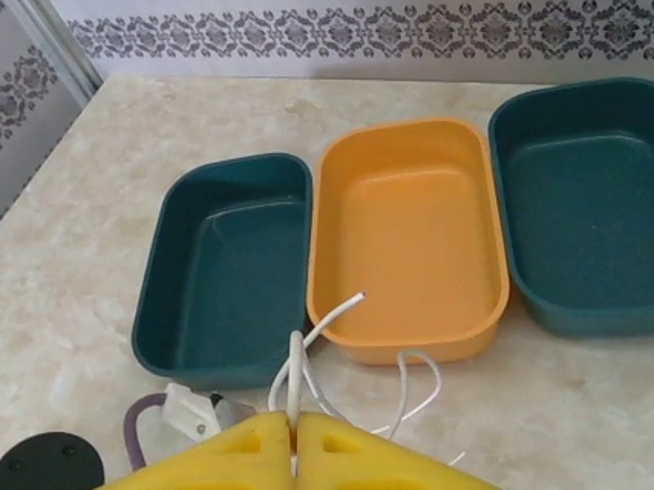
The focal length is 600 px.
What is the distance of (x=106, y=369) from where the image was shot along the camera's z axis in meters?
0.604

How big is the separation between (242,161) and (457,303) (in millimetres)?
265

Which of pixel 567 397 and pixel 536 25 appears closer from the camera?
pixel 567 397

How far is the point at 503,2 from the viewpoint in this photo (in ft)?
2.029

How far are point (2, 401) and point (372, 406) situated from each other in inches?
15.39

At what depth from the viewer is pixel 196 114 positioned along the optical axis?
31.93 inches

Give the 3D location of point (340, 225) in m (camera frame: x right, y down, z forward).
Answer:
(0.013, -0.020, 0.621)

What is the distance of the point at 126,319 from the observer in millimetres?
635

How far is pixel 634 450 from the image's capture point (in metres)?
0.453

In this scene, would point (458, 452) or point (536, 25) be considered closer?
point (458, 452)

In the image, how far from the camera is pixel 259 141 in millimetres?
746

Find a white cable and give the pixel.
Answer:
(331, 317)

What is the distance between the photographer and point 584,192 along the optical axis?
0.583 m

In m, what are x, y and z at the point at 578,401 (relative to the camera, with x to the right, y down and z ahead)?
(0.192, 0.120, 0.482)

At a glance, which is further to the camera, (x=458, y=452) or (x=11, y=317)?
(x=11, y=317)

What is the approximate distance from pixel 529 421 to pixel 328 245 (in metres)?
0.229

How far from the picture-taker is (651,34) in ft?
1.958

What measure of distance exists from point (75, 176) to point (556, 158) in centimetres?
60.3

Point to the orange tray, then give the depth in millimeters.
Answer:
(408, 228), 608 millimeters
